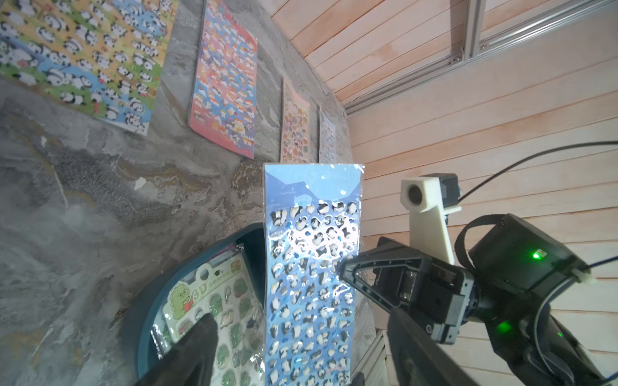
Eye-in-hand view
Query: Tell me the horizontal and vertical moves to align the end effector with the blue sticker sheet at (312, 195).
Result: 0.3 inches to the right, 0.5 inches up
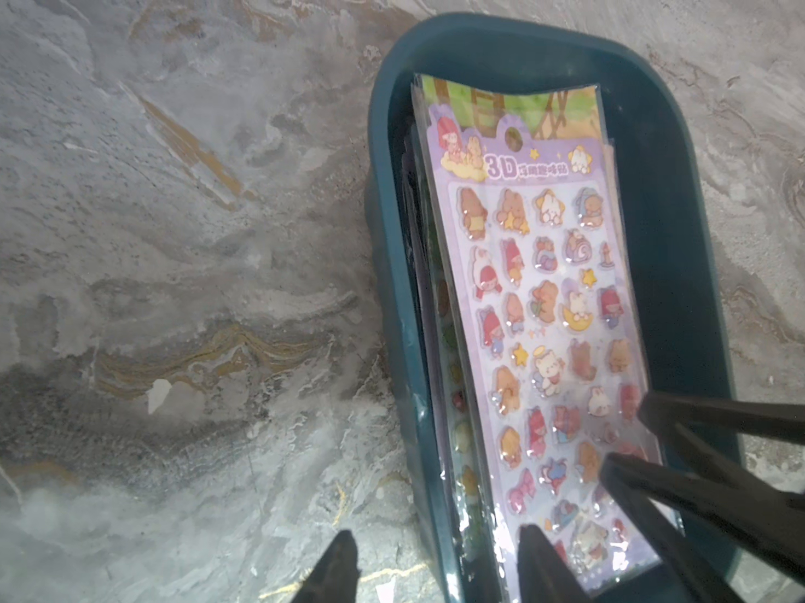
Query: Tell me the horizontal and vertical moves to align the end effector with the dark teal plastic box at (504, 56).
Result: 1.0 inches to the right, 4.5 inches up
